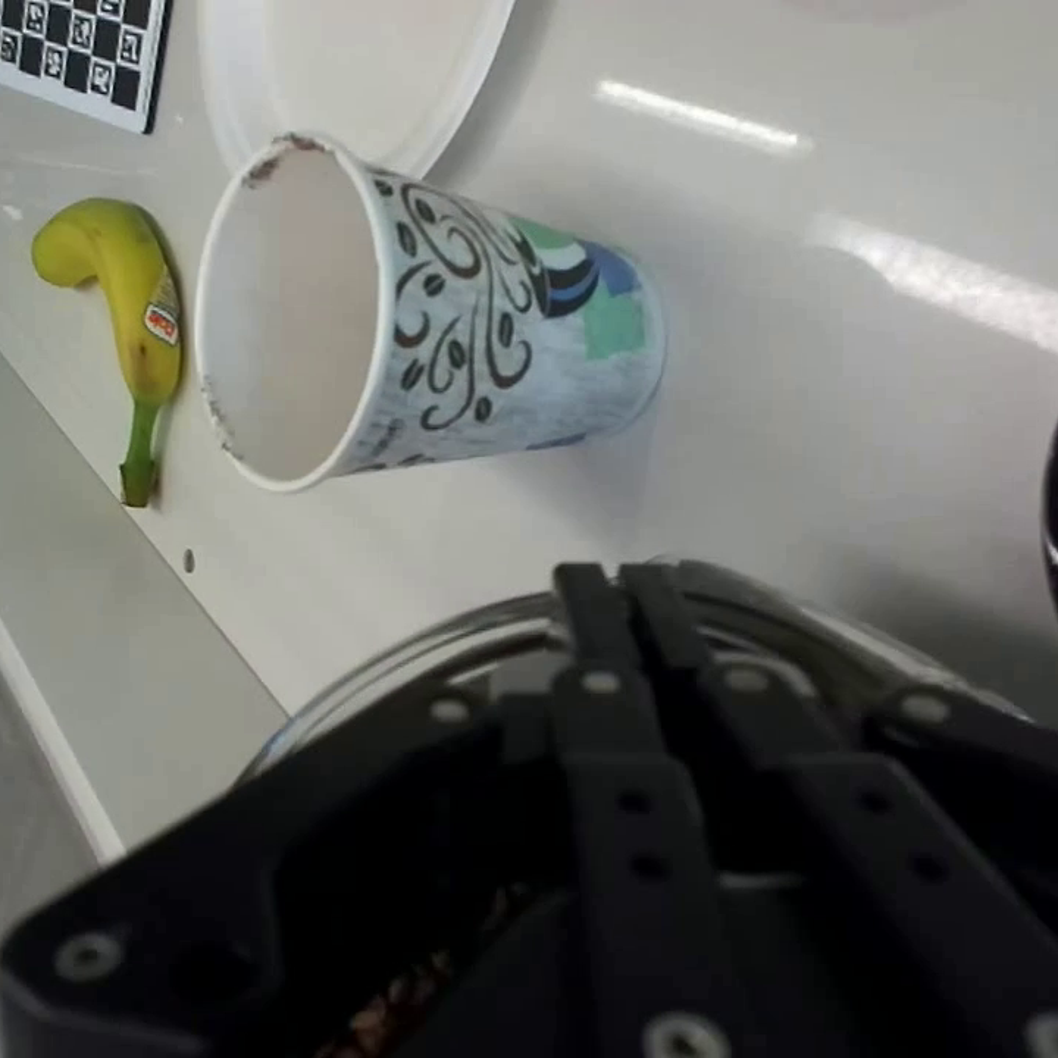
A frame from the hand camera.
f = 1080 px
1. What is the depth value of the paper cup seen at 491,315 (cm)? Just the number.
25.3
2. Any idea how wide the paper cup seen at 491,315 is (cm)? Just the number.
7.1
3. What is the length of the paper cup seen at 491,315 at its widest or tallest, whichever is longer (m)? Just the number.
0.122
